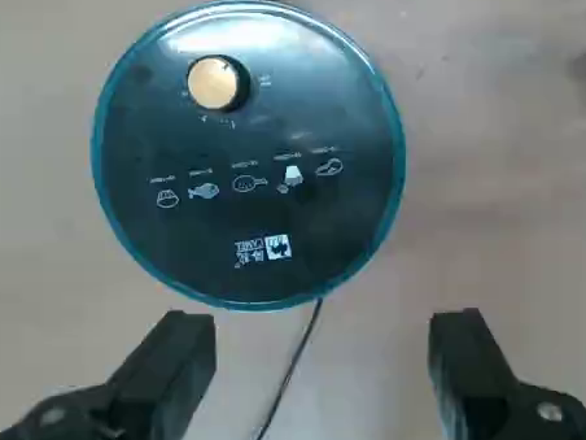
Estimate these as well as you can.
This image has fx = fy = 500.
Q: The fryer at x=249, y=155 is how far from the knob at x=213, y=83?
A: 5.3 centimeters.
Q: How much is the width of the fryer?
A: 20.9 centimeters.
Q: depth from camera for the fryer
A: 32.9 centimeters.
